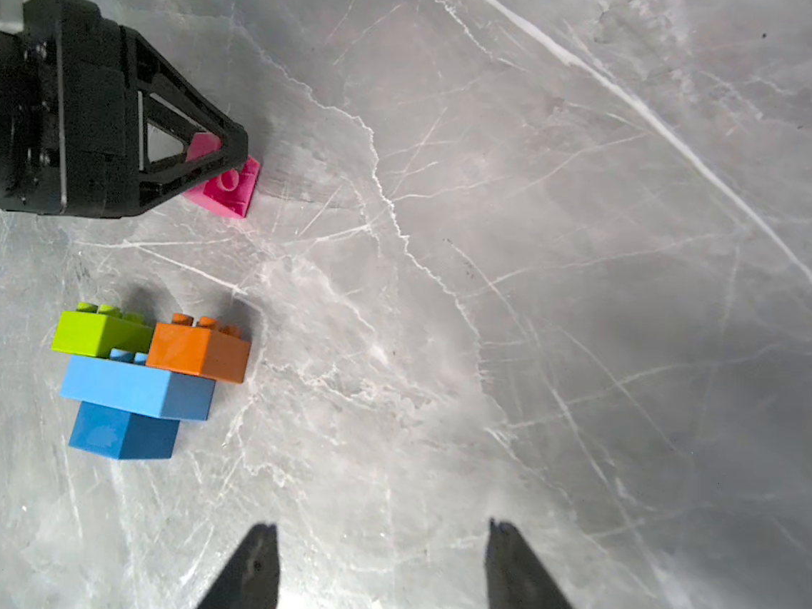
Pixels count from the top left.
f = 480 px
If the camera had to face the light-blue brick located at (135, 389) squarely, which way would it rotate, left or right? Left
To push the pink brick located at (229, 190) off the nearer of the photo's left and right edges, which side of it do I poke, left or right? Right
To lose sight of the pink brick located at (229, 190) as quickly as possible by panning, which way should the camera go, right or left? Right
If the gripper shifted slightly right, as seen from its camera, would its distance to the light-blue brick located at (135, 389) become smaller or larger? Larger
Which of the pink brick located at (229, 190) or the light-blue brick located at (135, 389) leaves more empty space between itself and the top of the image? The light-blue brick
